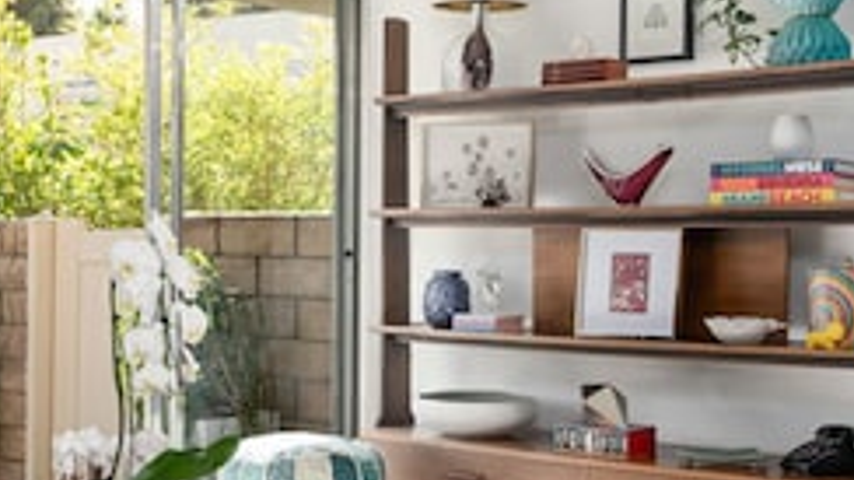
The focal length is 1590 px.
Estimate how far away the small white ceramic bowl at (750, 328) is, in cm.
446.9
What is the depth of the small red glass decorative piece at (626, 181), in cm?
479.7
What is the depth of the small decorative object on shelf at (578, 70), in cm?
480.1
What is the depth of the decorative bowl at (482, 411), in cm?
499.2
